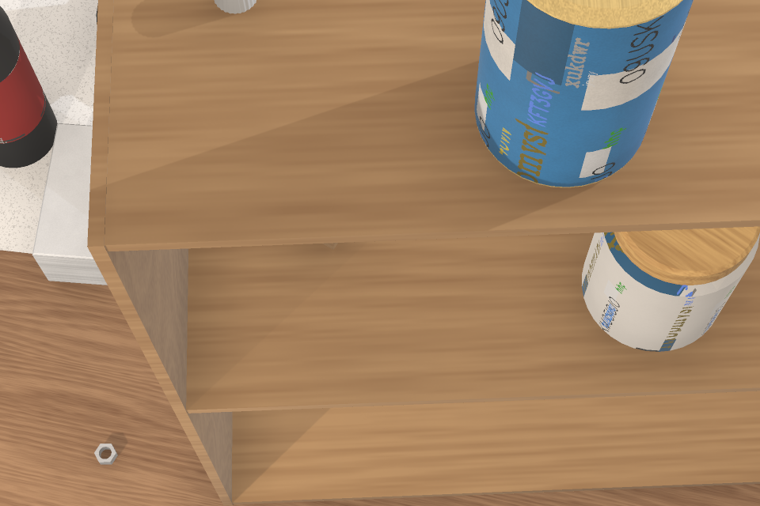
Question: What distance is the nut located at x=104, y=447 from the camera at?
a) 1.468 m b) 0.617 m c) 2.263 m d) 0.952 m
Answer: d)

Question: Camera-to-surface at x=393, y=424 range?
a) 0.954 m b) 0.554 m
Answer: a)

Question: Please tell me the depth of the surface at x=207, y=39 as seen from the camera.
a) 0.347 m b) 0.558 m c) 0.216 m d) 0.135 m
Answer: b)

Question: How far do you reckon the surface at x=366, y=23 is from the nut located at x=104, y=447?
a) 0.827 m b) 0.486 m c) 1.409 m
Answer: b)

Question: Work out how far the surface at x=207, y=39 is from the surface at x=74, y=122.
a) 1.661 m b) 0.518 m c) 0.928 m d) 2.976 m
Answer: b)

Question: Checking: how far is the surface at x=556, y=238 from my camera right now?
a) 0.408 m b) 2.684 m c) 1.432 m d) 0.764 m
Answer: d)

